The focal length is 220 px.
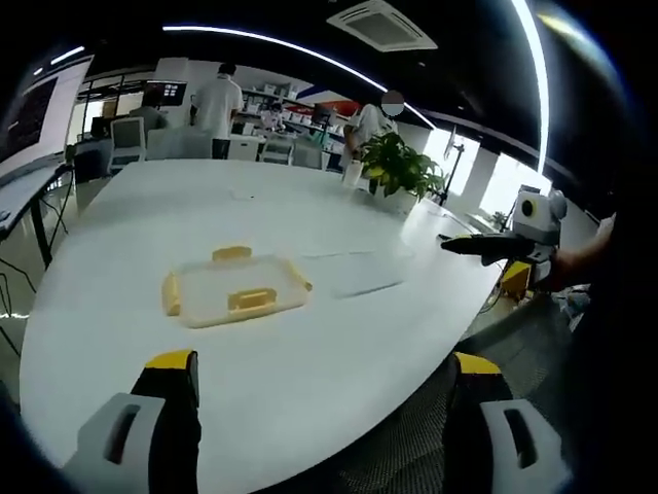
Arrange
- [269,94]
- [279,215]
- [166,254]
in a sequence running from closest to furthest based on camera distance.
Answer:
[166,254], [279,215], [269,94]

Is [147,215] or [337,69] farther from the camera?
[337,69]

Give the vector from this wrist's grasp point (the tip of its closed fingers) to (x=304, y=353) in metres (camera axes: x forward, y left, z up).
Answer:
(0.102, 0.021, -0.060)

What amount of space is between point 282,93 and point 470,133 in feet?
16.925

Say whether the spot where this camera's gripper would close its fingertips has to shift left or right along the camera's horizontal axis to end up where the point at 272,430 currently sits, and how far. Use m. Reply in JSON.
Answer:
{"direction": "left", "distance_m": 0.044}

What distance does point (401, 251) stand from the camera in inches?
21.84

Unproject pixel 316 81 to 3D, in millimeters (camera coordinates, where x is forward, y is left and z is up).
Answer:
(4344, 251, 4476)

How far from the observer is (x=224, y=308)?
244 mm

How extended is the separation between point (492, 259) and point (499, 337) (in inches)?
5.51

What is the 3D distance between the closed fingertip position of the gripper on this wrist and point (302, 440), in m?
0.116

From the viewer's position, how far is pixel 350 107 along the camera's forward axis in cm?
495.6

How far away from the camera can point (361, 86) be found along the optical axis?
4.467 metres

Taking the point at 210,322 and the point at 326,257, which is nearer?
the point at 210,322

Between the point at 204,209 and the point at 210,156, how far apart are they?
3.426 ft

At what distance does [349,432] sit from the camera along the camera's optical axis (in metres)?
0.155

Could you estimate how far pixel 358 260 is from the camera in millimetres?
444

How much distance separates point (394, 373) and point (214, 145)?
9.058 ft

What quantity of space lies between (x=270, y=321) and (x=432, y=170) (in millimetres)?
817

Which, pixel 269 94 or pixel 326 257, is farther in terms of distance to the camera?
pixel 269 94

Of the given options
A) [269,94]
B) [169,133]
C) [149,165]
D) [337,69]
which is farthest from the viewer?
[269,94]

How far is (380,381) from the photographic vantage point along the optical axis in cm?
21.7

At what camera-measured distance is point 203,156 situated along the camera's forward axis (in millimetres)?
1156

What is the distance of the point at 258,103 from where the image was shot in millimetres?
4341

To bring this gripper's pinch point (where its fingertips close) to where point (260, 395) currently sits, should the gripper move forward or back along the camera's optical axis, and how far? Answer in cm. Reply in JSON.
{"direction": "forward", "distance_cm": 4.3}

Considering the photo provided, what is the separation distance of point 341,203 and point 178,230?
571 mm

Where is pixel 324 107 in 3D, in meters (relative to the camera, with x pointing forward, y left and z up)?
(3.846, 0.031, 3.098)

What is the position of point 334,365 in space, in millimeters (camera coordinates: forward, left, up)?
(222, -10, -124)
